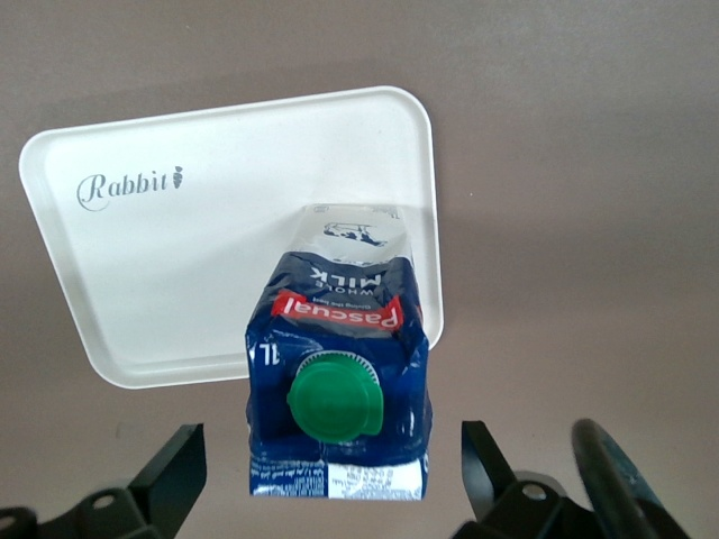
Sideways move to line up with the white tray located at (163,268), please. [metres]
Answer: left: 0.151 metres
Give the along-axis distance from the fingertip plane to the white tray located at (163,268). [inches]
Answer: 7.8 inches
